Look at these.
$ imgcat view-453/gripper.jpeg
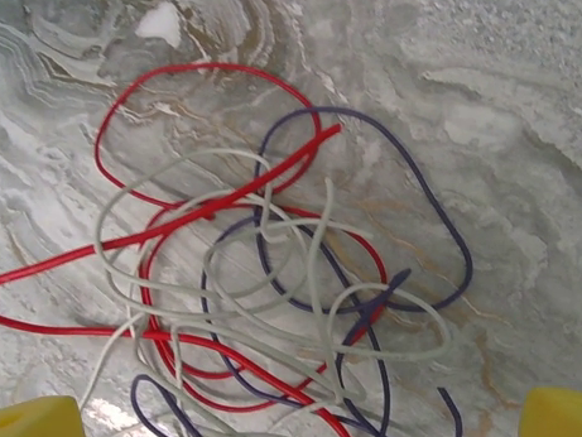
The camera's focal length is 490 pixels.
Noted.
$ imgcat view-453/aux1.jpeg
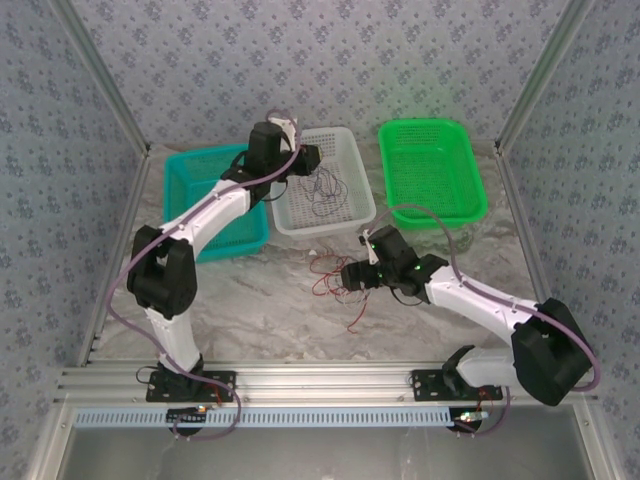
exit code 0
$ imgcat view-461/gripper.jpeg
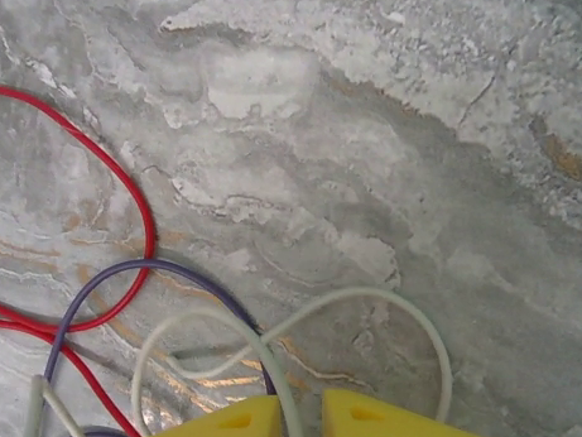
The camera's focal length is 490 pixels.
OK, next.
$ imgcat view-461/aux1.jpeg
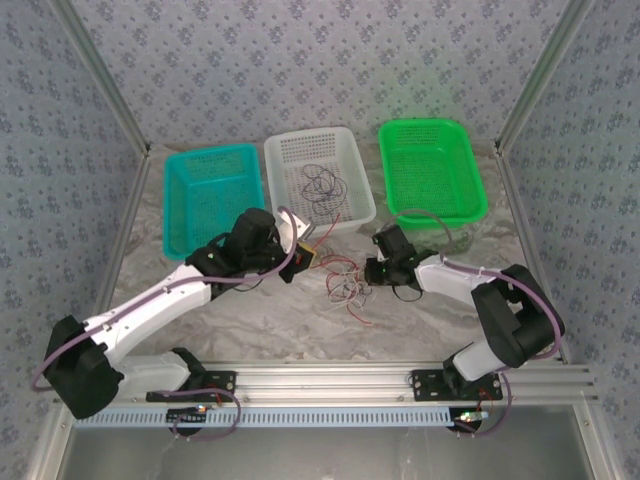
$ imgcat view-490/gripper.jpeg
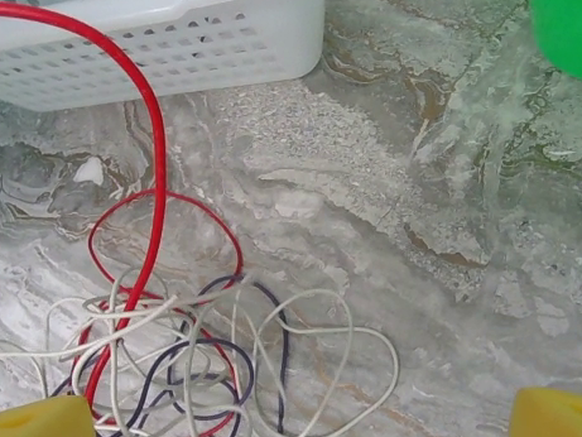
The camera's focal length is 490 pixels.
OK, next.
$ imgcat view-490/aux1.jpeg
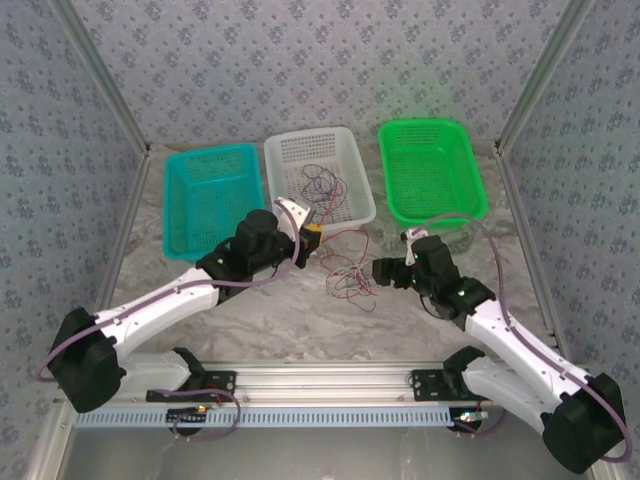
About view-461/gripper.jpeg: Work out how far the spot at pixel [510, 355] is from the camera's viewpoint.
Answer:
about 3.6 in
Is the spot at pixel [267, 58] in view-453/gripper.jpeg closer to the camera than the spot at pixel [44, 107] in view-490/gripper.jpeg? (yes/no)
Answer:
yes
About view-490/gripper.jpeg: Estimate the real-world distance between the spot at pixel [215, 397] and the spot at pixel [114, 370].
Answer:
about 2.0 in
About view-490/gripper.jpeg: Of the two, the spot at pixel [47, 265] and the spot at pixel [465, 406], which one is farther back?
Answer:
the spot at pixel [47, 265]
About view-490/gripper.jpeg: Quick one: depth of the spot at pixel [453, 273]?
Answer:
about 8.5 in
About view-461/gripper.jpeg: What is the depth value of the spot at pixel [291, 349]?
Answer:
about 4.1 in
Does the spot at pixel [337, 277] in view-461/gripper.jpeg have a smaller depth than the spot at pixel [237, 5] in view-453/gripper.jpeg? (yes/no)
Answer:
yes
